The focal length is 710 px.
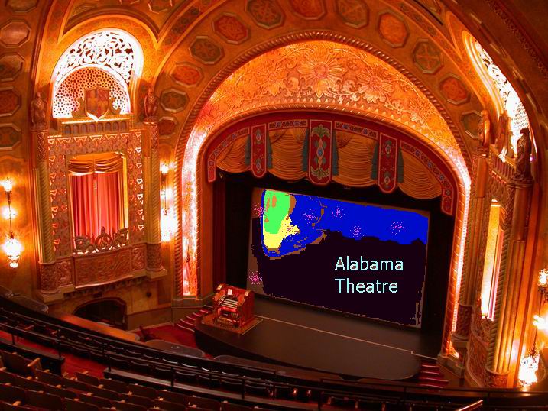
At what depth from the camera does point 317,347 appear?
41.7ft

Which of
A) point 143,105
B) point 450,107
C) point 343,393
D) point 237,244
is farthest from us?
point 237,244

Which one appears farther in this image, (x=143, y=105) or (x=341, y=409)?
(x=143, y=105)

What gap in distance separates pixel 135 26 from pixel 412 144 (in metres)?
5.02

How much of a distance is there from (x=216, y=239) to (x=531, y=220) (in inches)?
296

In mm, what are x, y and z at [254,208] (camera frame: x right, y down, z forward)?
(-421, 73, 14969)

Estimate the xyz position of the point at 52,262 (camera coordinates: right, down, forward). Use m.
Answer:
(-3.83, 0.98, 12.21)

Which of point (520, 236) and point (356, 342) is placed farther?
point (356, 342)

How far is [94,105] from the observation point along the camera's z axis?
1234 centimetres

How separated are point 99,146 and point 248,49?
3.12 meters

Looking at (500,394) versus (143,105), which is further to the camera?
(143,105)

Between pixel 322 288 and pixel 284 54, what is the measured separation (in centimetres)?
491

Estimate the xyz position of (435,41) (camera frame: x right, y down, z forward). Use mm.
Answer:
(2212, -2249, 9695)

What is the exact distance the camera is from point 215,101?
43.7 feet

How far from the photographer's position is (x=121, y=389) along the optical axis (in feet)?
24.6

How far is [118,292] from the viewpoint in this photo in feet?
44.1

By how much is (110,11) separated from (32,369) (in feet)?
19.8

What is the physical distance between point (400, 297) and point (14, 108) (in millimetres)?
7751

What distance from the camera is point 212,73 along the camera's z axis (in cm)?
1275

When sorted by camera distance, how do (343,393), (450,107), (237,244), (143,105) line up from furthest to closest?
(237,244) > (143,105) > (450,107) > (343,393)

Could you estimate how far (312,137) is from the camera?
12891 millimetres

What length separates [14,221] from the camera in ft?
39.0

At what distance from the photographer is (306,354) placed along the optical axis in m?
12.4
